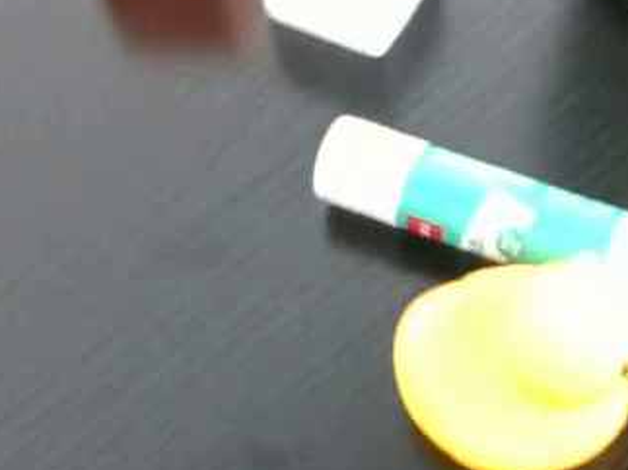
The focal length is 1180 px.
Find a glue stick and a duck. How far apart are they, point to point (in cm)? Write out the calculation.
Glue stick: at (498, 220), depth ≈ 24.2 cm
Duck: at (522, 371), depth ≈ 21.3 cm
Difference across the image ≈ 3.1 cm
Depth difference = 24.2 - 21.3 = 2.9 cm
Total distance = √(difference across the image² + depth difference²) = √(3.1² + 2.9²) = 4.2 cm
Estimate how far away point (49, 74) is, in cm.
29.8
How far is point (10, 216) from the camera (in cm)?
27.9
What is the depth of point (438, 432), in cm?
23.0
